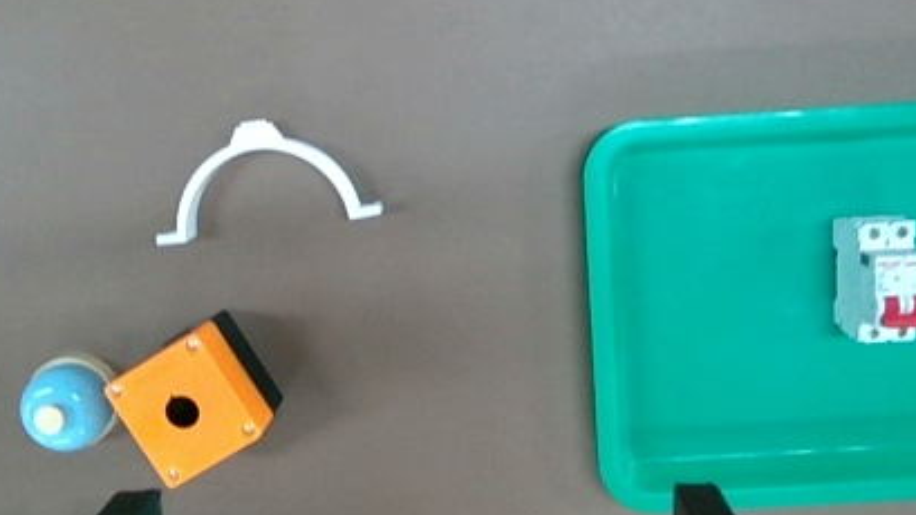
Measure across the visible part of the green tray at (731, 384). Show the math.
Physical size ≈ 26.4 cm
Edges: (842, 107), (863, 499)
Apparent size = sqrt((863 - 842)^2 + (499 - 107)^2) = 393 px
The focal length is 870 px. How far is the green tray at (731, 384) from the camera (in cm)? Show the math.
Depth = focal length * physical size / apparent size = 870 * 26.4 / 393 = 58.4 cm
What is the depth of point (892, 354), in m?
0.591
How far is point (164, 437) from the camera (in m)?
0.543
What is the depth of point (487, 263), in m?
0.592
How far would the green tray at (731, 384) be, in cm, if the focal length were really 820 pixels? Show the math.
Depth = focal length * physical size / apparent size = 820 * 26.4 / 393 = 55.1 cm
